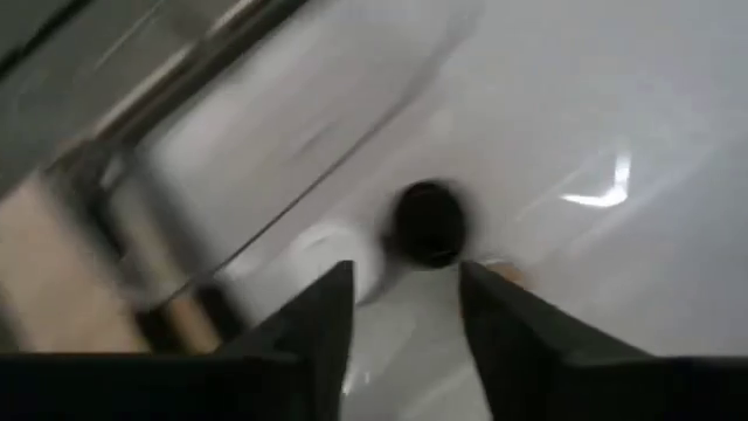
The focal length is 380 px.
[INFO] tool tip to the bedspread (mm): Not in this picture
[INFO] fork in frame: N
